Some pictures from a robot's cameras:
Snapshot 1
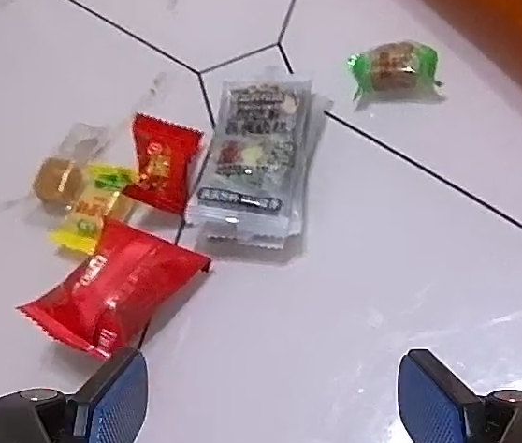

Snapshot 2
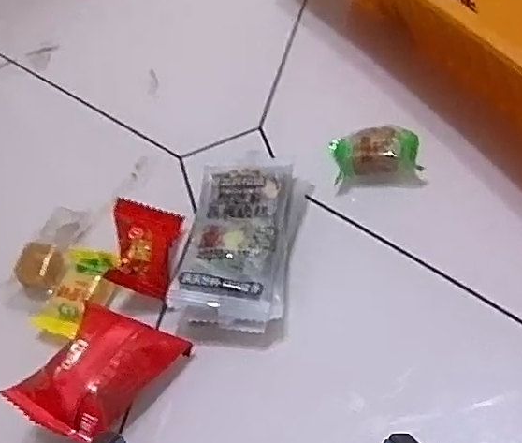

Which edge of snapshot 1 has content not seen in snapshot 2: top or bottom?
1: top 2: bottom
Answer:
2
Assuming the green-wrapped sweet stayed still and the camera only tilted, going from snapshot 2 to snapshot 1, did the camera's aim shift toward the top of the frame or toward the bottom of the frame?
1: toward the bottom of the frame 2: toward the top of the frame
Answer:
1
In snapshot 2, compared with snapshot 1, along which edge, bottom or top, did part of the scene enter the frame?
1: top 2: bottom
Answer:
1
